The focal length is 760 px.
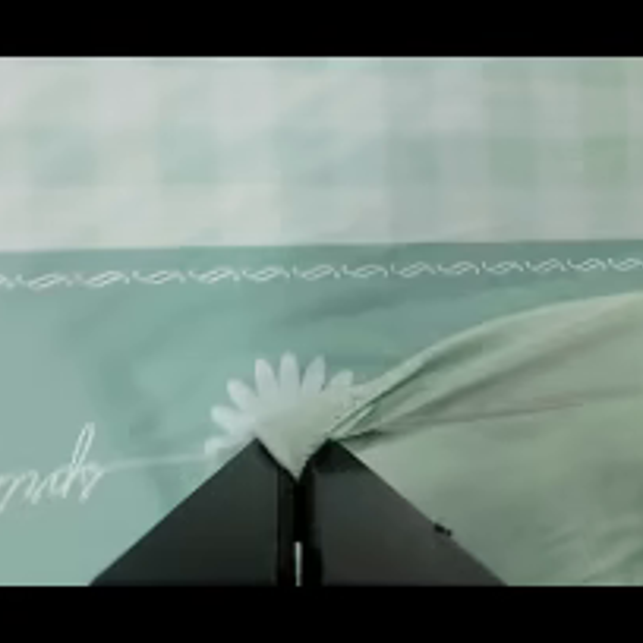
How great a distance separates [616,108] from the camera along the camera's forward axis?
0.58 m

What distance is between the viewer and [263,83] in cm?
50.5

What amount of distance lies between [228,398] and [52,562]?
14.4 cm

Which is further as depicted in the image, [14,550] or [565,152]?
[565,152]

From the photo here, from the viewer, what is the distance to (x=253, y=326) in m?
0.49

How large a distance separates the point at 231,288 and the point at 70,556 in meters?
0.19

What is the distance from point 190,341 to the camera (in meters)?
0.48

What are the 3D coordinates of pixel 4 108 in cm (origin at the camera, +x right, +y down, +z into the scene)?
(-19.3, -13.0, 46.1)

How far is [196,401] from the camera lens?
1.557 feet

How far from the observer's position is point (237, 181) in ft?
1.62

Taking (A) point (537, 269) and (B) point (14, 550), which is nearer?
(B) point (14, 550)

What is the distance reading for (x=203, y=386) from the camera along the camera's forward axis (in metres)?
0.48

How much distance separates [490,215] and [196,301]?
21.8 centimetres

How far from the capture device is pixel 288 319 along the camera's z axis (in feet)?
1.62

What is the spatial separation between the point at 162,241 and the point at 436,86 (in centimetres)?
22.4

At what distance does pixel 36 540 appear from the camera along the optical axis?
44.7 cm

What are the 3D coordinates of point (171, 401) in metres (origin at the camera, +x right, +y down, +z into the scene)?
(-0.093, 0.050, 0.471)

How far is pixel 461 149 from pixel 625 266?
15.4 centimetres

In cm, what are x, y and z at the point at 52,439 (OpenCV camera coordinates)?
(-16.2, 7.1, 45.2)

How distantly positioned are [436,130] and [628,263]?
178 millimetres

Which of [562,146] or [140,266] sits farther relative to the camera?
[562,146]
